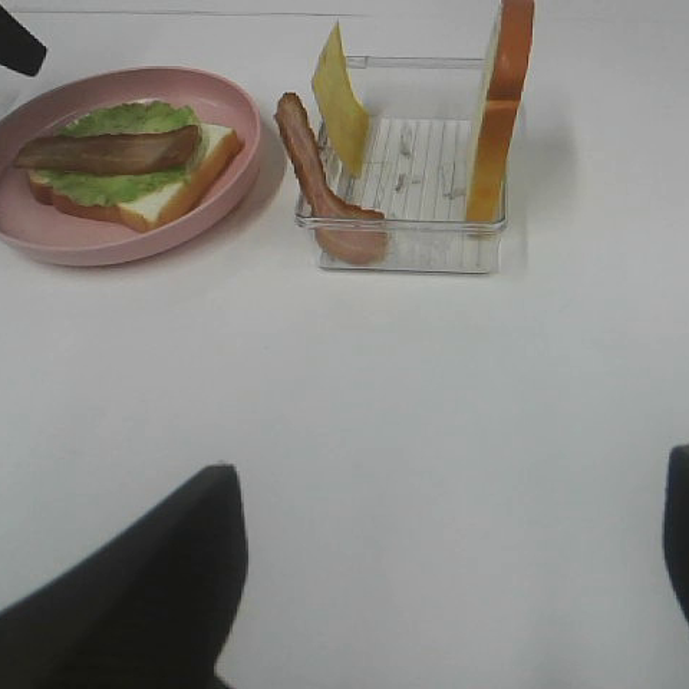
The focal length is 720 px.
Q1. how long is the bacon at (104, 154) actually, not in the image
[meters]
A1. 0.126 meters

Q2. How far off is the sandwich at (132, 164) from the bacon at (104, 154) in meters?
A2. 0.025 meters

